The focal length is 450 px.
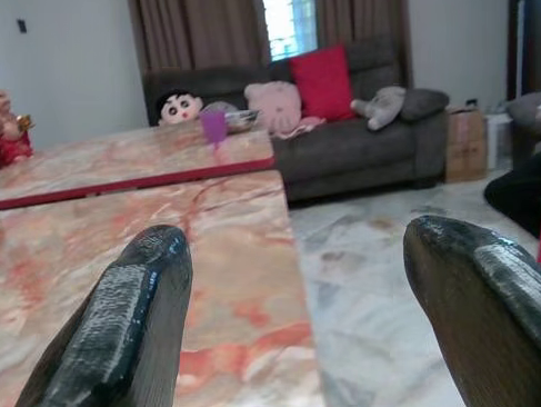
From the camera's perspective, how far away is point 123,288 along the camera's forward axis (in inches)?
2.64

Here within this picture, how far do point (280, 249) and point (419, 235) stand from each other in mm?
408

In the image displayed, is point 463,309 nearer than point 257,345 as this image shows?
Yes

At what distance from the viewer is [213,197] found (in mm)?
737

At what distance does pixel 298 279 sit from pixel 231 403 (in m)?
0.161

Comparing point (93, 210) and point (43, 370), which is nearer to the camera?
point (43, 370)

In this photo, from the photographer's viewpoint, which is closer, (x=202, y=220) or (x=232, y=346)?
(x=232, y=346)

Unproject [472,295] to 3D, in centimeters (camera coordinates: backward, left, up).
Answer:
(-7.4, -3.3, -1.5)

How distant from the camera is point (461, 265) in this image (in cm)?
7.7

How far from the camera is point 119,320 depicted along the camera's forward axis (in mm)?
61

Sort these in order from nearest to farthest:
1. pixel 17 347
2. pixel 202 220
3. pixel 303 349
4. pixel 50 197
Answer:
pixel 303 349
pixel 17 347
pixel 202 220
pixel 50 197

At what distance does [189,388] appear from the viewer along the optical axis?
0.308 metres

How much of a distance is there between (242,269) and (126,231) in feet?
0.817

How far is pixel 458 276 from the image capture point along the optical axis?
0.257 ft

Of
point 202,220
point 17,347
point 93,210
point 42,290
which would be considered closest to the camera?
point 17,347

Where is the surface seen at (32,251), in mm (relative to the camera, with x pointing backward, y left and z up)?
(-618, 335, -68)

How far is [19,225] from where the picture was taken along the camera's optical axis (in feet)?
2.477

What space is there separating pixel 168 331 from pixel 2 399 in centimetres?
33.1

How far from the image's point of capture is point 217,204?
2.299 ft

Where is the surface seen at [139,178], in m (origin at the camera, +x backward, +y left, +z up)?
(-0.937, 0.277, 0.052)

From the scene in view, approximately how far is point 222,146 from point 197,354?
2.694ft

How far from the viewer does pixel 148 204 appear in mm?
759

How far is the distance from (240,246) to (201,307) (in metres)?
0.131
